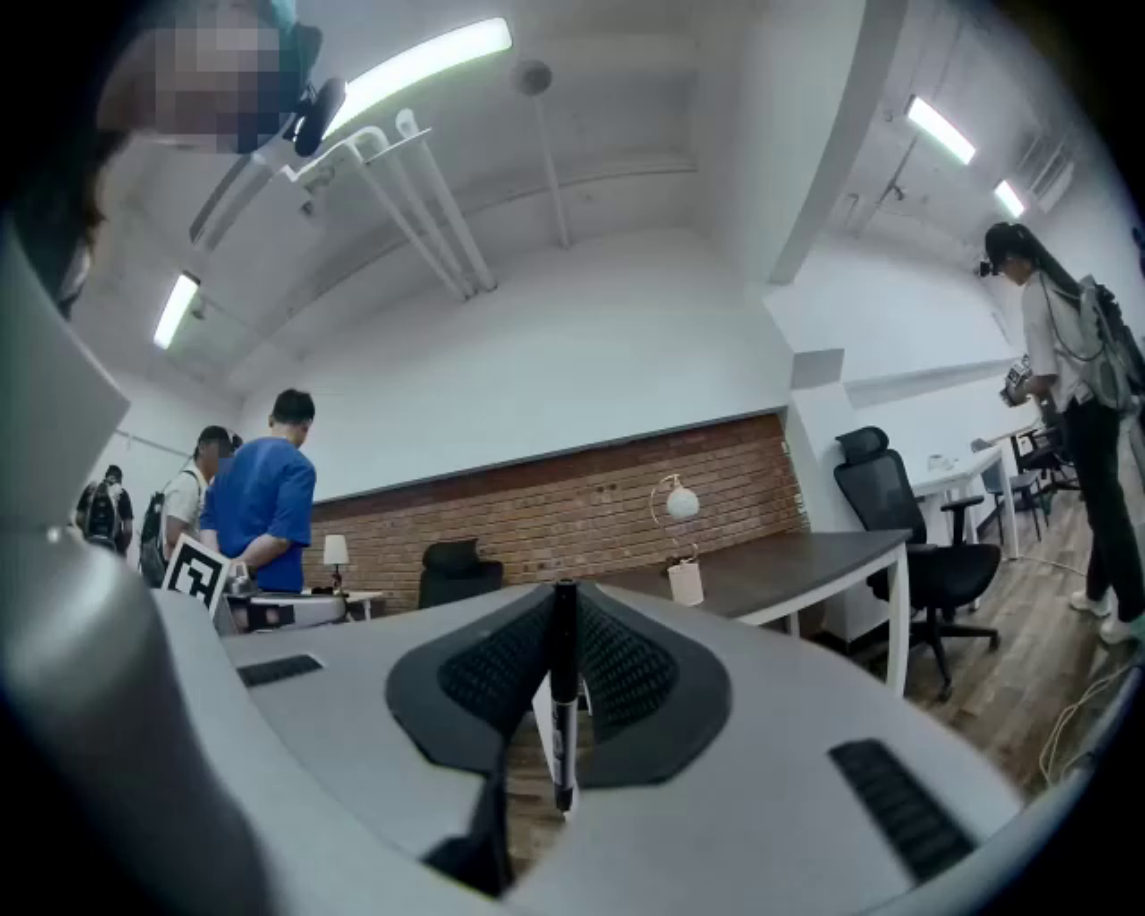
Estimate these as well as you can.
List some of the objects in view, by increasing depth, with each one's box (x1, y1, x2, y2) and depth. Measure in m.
1. white shade table lamp: [649, 474, 703, 606], 1.062 m
2. black office chair: [417, 539, 505, 610], 1.324 m
3. white shade table lamp: [324, 535, 349, 594], 1.337 m

